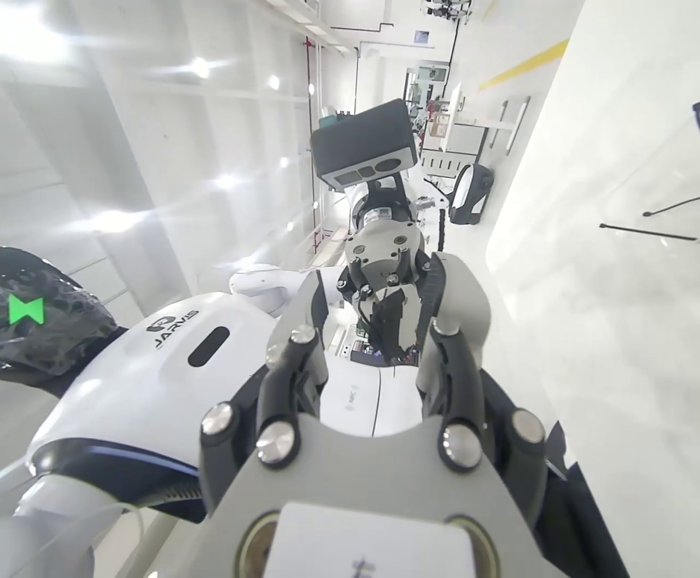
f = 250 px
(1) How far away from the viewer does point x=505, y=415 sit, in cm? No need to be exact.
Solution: 7
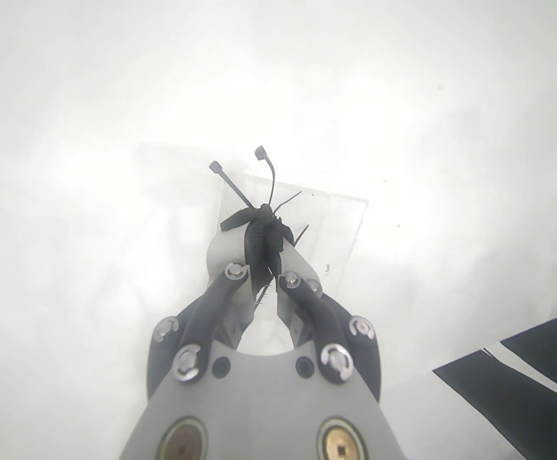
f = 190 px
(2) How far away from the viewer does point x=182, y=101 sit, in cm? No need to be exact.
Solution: 13
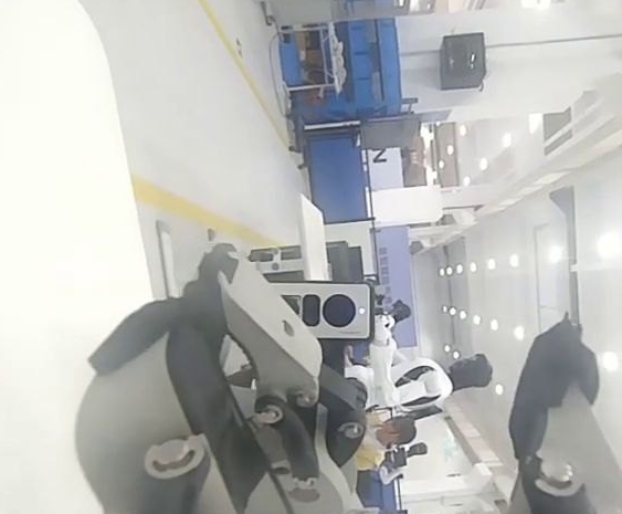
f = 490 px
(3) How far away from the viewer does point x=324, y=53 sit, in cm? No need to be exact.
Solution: 544
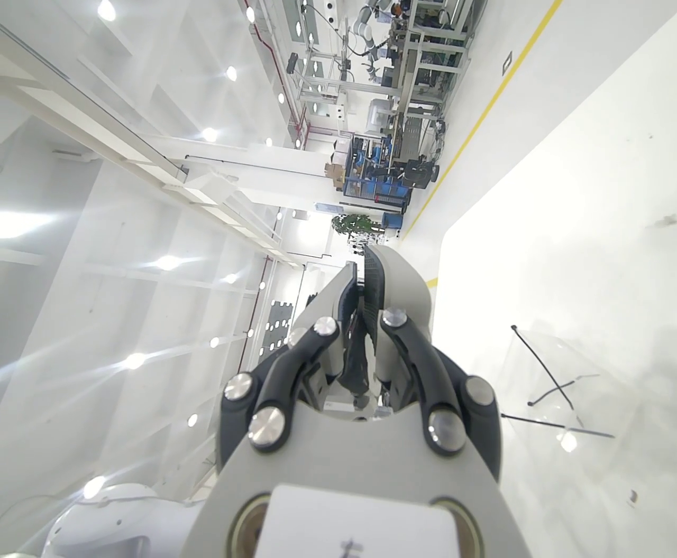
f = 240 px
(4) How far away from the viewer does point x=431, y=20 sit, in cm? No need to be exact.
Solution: 301
